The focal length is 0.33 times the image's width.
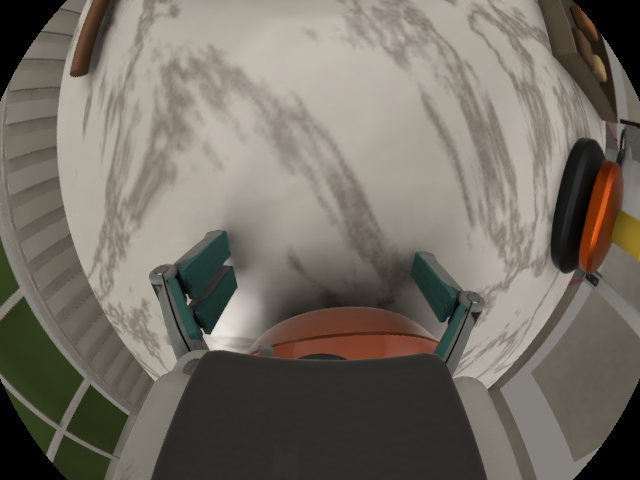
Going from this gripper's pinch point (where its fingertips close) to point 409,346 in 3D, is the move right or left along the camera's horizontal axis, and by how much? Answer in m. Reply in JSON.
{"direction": "right", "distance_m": 0.080}

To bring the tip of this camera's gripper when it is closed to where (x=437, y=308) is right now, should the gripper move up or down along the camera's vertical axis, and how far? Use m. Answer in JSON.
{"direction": "down", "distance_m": 0.021}

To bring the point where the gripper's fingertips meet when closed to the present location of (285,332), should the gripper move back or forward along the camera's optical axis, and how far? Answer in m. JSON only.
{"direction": "back", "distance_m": 0.021}

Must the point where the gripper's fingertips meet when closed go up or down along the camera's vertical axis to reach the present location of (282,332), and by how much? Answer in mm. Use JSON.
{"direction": "down", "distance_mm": 39}

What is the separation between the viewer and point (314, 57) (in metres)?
0.088

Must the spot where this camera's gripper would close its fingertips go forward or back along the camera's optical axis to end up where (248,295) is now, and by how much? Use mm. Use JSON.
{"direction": "forward", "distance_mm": 24}

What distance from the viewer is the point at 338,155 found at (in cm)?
11.3

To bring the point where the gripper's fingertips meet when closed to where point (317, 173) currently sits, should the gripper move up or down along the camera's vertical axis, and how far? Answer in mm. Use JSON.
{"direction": "up", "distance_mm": 53}

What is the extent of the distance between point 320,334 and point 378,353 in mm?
117

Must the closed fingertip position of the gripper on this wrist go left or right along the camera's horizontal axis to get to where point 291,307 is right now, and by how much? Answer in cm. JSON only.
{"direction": "left", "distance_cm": 2.4}

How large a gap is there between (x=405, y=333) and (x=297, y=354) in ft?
0.392

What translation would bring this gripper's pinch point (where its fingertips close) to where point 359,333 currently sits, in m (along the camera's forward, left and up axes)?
(-0.036, -0.018, -0.032)

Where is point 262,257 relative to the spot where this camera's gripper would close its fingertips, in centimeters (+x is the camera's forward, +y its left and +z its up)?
(0.9, 4.1, 0.3)

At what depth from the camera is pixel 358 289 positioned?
153 mm

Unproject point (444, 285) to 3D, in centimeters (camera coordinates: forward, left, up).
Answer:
(9.3, -6.4, -2.3)

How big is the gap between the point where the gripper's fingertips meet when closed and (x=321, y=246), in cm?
1.2

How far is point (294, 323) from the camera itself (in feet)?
0.394

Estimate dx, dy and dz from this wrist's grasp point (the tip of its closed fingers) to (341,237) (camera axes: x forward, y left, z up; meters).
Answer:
(0.003, -0.012, 0.016)

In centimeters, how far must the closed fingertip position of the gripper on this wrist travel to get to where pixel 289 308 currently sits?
5.6

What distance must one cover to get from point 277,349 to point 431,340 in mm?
127
